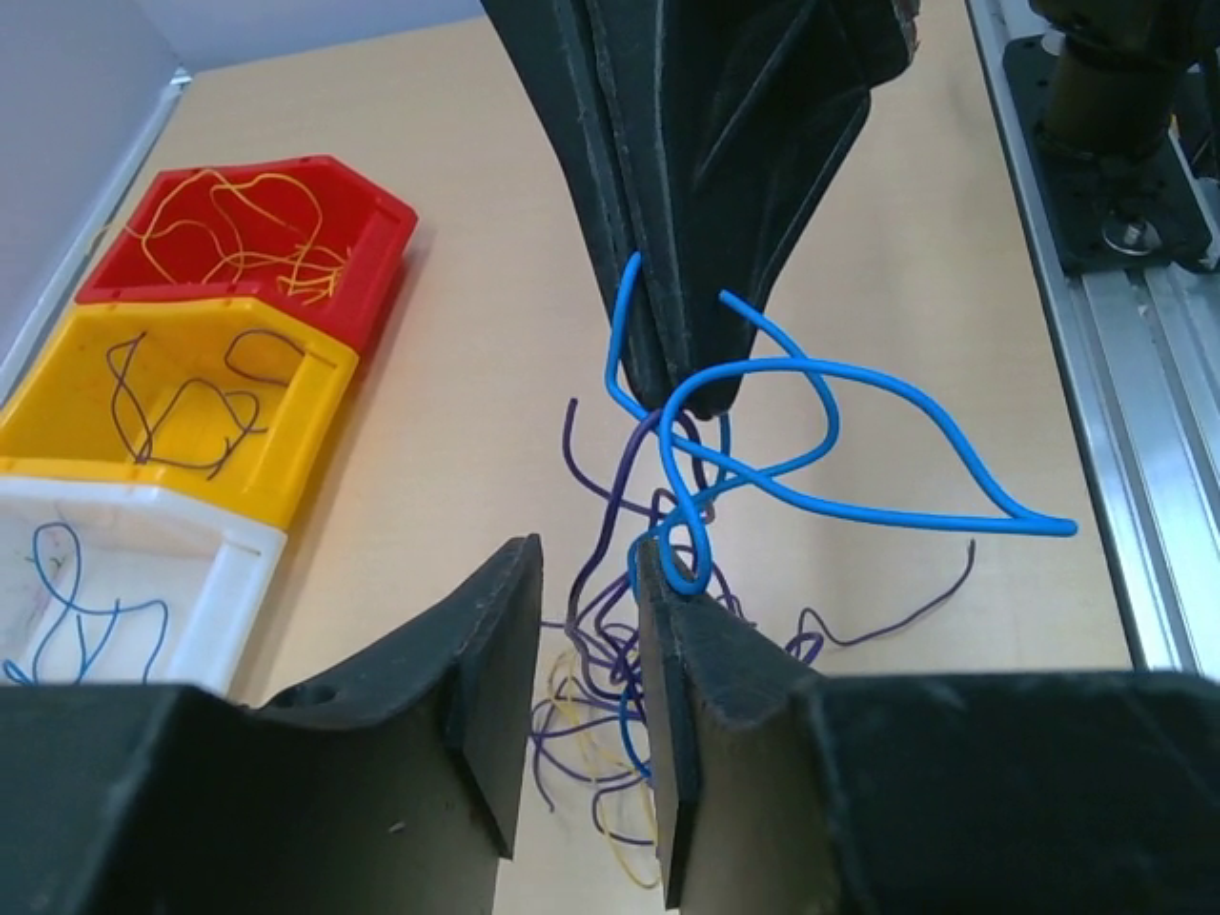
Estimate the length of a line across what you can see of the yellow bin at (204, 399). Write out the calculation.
Physical size ≈ 18.2 cm
Edges: (35, 367), (329, 425)
Size in the image = √((329 − 35)² + (425 − 367)²) = 300 px
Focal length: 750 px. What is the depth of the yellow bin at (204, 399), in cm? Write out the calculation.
Distance from the camera = focal length × physical size / size in the image = 750 × 18.2 / 300 = 45.5 cm
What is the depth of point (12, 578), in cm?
42.5
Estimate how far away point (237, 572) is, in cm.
38.1
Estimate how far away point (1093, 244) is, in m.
0.396
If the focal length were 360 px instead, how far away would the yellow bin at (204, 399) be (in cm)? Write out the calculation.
Distance from the camera = focal length × physical size / size in the image = 360 × 18.2 / 300 = 21.8 cm
